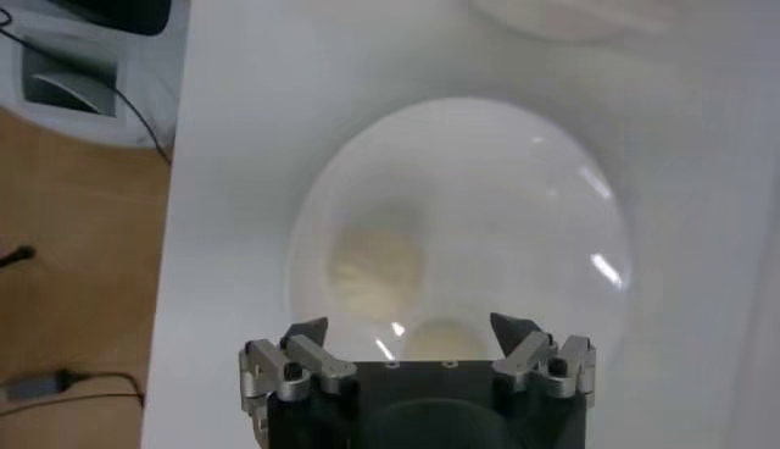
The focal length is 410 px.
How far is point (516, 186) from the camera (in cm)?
37.1
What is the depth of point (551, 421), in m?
0.138
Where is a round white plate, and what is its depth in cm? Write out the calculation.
Location: (464, 178)
Endpoints: (295, 226), (624, 232)
Apparent span = sqrt((624 - 295)^2 + (232 - 226)^2) = 329 px
Actual span: about 30.1 cm
Distance from the camera = focal length * actual span / apparent span = 410 * 30.1 / 329 = 37.5 cm
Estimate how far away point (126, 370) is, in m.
1.073
